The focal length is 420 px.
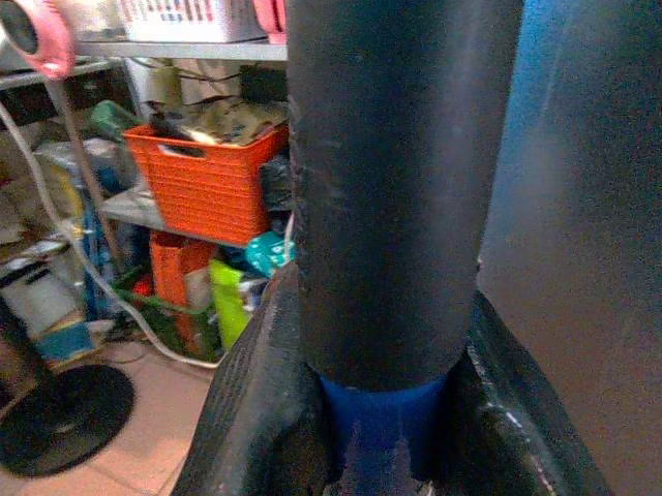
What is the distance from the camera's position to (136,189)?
3.405 ft

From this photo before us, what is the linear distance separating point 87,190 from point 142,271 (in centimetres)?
24.0

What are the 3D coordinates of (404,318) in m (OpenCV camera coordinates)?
(0.009, 0.010, 0.053)

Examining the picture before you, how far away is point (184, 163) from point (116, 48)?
0.235 metres

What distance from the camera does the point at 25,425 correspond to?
954 mm

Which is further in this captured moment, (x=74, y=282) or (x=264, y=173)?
(x=74, y=282)

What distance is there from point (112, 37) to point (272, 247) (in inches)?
19.13

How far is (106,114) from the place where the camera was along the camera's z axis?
0.913 m

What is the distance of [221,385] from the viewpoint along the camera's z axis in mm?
61

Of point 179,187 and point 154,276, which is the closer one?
point 179,187

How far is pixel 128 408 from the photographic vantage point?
0.992m

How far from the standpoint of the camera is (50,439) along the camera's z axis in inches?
36.49

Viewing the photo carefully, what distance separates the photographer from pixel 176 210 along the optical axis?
0.838m

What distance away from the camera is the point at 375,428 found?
6.0cm

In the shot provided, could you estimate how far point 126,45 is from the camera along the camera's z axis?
73.2 cm

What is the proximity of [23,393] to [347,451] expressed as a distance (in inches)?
51.65

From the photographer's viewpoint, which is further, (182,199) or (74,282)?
(74,282)

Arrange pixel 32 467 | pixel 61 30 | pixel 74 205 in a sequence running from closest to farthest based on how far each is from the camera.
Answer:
pixel 61 30 < pixel 32 467 < pixel 74 205

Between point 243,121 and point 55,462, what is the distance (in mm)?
821

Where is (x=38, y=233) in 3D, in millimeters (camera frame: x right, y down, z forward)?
(-788, -29, 1123)

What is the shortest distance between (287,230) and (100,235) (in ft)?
1.895

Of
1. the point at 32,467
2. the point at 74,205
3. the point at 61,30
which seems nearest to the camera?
the point at 61,30

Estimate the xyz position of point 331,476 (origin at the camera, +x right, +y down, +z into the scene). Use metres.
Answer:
(0.000, 0.037, 0.067)
